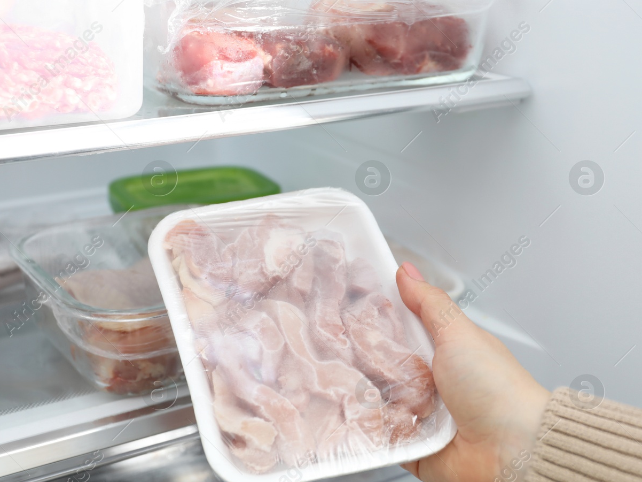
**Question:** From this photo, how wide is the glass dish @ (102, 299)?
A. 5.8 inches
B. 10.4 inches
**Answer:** A. 5.8 inches

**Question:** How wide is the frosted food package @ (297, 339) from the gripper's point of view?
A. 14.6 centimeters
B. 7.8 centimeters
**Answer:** A. 14.6 centimeters

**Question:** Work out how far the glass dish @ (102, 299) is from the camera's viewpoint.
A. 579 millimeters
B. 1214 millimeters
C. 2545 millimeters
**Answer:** A. 579 millimeters

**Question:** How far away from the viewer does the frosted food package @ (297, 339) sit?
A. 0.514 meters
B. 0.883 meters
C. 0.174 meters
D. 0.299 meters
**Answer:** A. 0.514 meters

